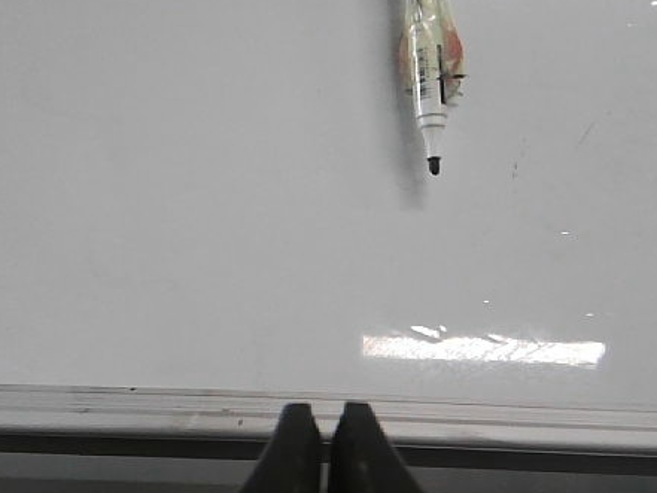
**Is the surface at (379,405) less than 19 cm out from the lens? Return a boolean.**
False

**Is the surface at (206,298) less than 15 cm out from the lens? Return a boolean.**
False

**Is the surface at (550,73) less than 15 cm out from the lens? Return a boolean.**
False

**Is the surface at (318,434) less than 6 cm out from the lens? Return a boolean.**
False

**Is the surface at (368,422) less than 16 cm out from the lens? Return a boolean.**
True

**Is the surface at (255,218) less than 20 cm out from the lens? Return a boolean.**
False

